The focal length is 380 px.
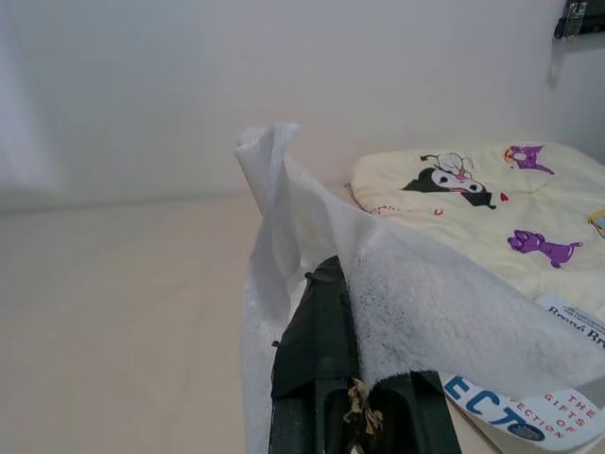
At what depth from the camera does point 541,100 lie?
3.408 feet

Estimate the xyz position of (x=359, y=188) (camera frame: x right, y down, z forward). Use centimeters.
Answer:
(14.8, -8.4, 97.6)

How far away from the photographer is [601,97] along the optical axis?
3.447ft

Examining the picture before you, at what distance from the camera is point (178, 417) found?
51.9 centimetres

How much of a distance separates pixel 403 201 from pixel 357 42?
1.335 ft

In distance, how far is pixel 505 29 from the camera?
94.8 cm

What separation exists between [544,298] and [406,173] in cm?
48.9

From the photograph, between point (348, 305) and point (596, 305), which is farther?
point (596, 305)

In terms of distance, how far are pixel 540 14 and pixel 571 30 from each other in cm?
8.7

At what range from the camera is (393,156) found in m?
1.025

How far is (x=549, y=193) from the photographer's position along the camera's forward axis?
0.883 metres

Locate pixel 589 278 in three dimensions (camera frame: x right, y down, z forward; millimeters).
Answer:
(421, 83, 556)

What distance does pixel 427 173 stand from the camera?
38.02 inches

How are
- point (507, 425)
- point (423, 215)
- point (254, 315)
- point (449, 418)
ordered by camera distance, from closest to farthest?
point (449, 418), point (254, 315), point (507, 425), point (423, 215)

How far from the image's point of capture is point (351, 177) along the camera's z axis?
1.037 meters

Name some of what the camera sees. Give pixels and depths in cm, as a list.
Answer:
- thin white tissue [312,247]: 12.1 cm

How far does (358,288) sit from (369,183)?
918 mm

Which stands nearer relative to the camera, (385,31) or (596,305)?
(596,305)
